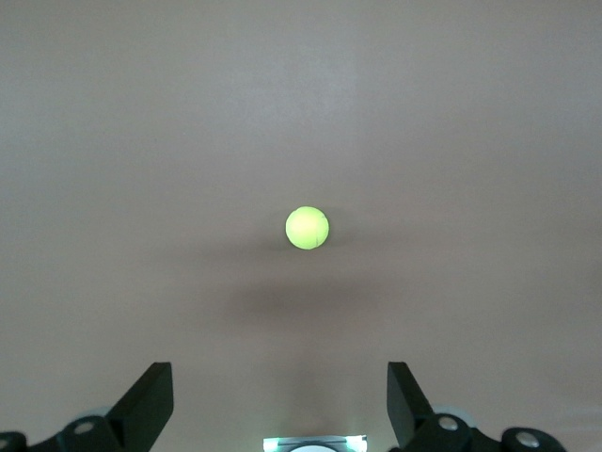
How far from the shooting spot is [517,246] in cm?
60.0

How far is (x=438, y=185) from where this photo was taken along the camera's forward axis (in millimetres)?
579

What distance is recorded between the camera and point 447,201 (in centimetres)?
58.5

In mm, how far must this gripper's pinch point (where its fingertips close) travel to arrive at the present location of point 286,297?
457

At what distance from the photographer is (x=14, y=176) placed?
57.4 centimetres

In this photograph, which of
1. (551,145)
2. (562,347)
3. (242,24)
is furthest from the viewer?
(562,347)

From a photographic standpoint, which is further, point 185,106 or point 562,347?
point 562,347

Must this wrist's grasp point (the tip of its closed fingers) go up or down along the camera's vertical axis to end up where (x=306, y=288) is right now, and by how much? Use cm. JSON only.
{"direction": "down", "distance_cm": 3.6}

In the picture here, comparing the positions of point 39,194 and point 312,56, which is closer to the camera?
point 312,56

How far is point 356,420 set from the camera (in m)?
0.670

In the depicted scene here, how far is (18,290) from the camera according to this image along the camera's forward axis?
0.615 meters

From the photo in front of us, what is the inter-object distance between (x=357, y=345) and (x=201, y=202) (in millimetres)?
360

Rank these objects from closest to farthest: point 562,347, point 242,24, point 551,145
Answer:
point 242,24 < point 551,145 < point 562,347

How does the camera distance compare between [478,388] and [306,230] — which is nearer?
[306,230]

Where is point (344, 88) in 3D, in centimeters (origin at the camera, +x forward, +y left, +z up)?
(54.8, -6.1, 21.4)

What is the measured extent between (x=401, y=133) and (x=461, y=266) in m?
0.242

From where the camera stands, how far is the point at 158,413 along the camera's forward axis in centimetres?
13.7

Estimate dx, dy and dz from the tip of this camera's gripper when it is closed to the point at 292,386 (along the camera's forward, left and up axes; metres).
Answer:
(0.490, 0.011, -0.219)

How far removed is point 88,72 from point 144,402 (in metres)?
0.579

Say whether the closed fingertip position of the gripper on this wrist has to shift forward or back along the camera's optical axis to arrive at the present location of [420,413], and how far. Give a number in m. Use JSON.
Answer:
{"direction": "back", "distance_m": 0.051}

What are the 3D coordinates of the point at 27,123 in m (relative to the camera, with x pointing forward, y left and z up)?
(0.557, 0.426, 0.164)

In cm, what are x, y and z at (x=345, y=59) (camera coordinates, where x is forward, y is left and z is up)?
(53.9, -6.2, 25.3)

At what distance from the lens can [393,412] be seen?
13.8 centimetres

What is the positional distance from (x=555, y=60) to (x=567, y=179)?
0.596ft

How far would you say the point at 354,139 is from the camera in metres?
0.564

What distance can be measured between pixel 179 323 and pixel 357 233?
343 millimetres

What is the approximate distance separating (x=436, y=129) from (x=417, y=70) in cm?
9.3
